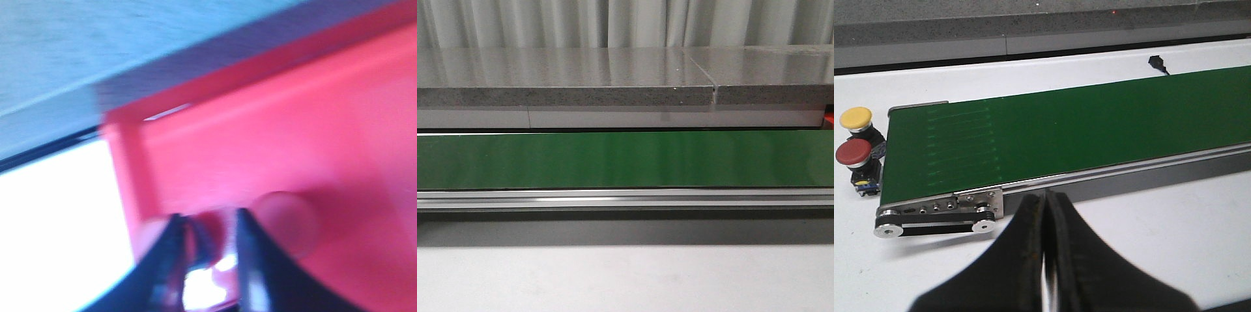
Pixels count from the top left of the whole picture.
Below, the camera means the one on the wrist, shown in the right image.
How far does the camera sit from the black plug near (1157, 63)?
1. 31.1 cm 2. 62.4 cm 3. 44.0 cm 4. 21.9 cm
2
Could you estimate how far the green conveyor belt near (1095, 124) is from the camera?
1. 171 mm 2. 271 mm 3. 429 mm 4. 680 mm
3
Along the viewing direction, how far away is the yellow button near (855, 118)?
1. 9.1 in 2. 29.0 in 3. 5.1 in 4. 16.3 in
4
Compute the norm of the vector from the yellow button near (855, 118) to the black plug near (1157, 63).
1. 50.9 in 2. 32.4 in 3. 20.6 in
3
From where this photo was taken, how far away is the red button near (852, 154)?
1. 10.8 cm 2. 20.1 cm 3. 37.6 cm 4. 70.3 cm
3
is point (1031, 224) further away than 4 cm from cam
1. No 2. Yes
2
